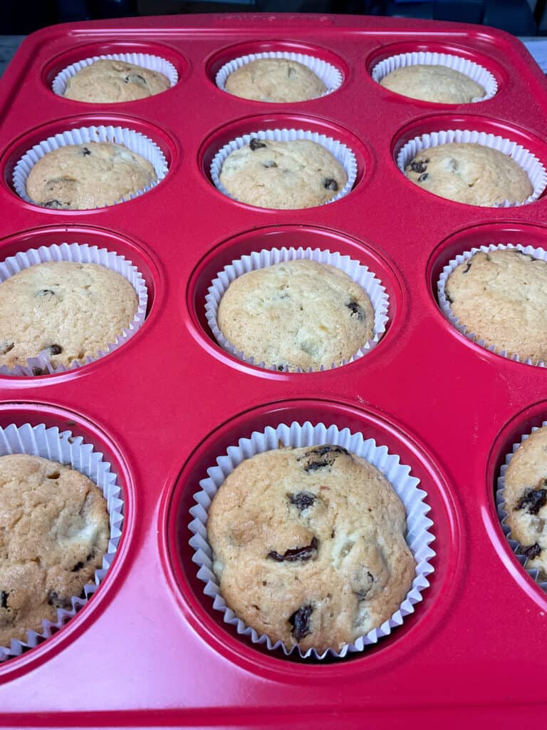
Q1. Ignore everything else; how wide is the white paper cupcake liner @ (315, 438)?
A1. Approximately 6.3 cm.

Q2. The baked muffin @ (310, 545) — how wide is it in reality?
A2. Just about 5.3 cm.

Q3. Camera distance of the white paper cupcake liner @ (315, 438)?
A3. Maybe 24.5 cm.

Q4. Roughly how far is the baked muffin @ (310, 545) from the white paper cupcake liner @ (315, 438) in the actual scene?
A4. Just about 3.5 cm.

